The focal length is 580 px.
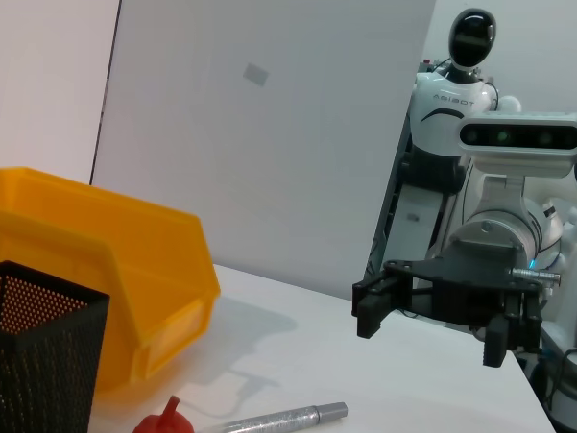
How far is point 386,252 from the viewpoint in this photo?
2.52m

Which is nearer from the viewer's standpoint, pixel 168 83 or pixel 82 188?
pixel 82 188

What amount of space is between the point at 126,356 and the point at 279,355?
0.672 feet

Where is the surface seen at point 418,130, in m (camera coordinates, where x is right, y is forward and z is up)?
(0.497, 2.254, 0.332)

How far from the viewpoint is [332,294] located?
0.79 metres

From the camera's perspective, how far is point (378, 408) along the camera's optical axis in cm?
49.9

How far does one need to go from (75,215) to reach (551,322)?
2642 millimetres

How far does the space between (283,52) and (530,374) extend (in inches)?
91.72

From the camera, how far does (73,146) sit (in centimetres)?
76.1

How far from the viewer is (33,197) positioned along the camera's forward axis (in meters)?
0.53

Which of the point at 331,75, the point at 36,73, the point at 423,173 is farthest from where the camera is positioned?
the point at 423,173

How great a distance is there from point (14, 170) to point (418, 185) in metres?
2.02

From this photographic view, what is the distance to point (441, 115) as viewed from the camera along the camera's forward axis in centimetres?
217.1

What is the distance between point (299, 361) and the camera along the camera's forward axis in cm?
55.4

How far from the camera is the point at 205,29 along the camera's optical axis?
0.77 meters

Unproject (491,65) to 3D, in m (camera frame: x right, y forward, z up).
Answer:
(0.841, 2.458, 0.628)

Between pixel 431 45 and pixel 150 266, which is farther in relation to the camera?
pixel 431 45

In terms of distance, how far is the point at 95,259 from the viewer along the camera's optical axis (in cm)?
37.9

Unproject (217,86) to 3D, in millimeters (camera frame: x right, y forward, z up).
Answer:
(-94, 774, 172)

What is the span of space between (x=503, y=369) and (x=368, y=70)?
39.1cm

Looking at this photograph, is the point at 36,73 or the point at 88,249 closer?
the point at 88,249

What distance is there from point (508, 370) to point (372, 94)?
0.36 m

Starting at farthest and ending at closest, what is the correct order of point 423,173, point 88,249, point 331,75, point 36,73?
point 423,173 → point 331,75 → point 36,73 → point 88,249
